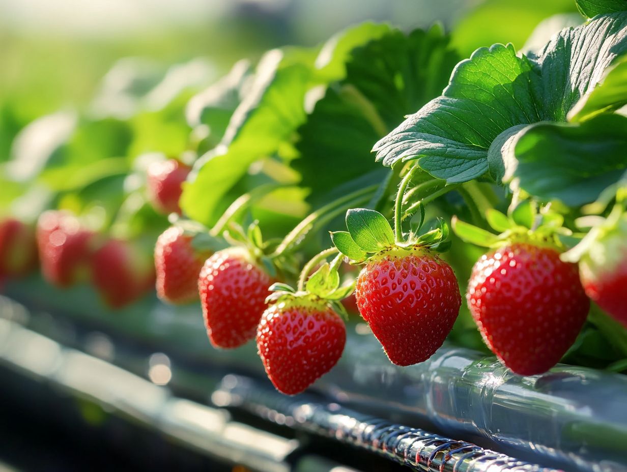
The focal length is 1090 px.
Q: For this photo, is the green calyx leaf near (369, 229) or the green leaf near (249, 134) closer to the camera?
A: green calyx leaf
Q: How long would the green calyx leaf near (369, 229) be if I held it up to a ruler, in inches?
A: 0.7
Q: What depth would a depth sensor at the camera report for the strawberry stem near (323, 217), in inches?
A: 15.6
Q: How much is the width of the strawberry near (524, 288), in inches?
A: 1.2
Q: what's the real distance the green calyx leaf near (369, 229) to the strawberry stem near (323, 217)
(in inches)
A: 2.6
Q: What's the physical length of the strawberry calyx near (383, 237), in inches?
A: 1.4
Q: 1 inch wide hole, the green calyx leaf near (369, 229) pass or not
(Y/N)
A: Y.
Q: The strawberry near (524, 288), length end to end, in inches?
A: 1.8
